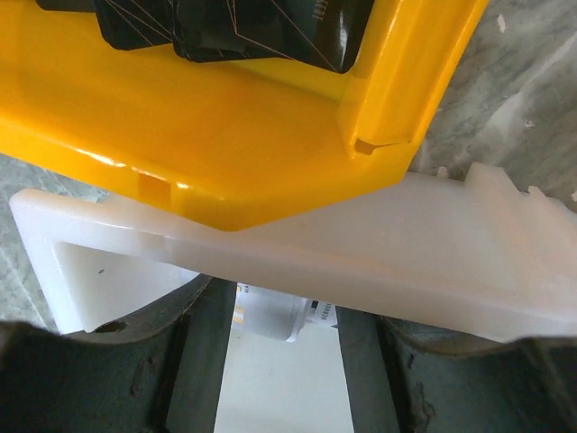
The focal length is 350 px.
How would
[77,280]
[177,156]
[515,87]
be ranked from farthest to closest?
[515,87]
[77,280]
[177,156]

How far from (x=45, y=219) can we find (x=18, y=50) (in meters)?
0.05

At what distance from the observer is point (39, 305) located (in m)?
0.24

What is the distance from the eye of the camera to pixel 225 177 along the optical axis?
7.1cm

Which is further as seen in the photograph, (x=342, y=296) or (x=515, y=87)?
(x=515, y=87)

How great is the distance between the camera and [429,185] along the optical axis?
12.6 cm

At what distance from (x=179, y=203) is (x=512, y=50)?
0.11 meters

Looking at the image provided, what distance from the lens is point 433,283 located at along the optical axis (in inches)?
3.19

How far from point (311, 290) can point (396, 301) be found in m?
0.02

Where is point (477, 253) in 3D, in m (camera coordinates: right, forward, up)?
(0.052, 0.095, -0.010)

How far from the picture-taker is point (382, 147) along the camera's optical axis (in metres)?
0.09

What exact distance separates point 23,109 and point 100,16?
0.05 meters

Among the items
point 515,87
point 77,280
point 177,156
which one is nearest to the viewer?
point 177,156

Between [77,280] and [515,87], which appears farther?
[515,87]

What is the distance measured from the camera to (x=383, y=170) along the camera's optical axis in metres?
0.09

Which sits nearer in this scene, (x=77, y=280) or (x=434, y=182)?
(x=77, y=280)

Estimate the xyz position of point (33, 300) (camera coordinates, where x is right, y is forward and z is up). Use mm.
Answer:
(-174, 239, -56)

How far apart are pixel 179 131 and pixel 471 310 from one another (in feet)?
0.26

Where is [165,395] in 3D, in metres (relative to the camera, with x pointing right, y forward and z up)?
(-0.026, 0.074, -0.037)

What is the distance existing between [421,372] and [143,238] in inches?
2.42

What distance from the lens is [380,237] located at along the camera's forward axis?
0.09 meters

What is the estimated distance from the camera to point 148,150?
70mm

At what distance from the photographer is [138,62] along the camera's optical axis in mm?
103
